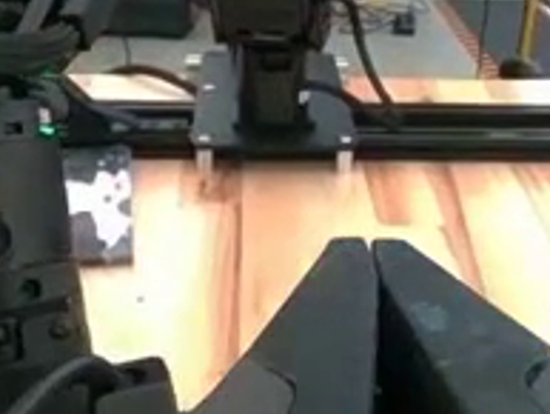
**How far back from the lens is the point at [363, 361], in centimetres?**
8cm.

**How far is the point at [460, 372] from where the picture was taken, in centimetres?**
7cm.

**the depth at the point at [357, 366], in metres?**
0.07m.

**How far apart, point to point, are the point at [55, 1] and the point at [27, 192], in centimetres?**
6cm.

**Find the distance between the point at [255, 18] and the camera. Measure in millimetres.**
654mm.

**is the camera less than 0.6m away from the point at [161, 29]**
No.

